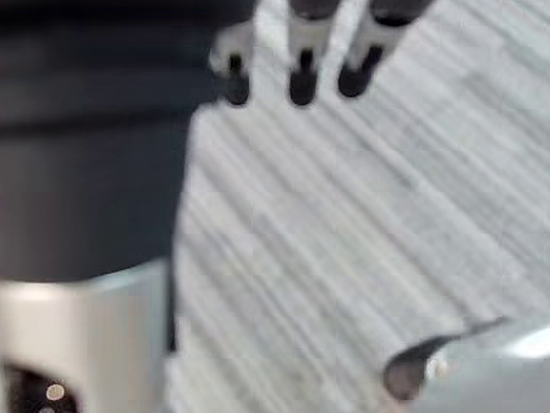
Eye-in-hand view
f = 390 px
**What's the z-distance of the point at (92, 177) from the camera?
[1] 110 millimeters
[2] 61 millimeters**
2

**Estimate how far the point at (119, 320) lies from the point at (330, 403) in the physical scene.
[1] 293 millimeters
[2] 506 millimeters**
2

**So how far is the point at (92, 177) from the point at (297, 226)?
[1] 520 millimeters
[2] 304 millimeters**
1

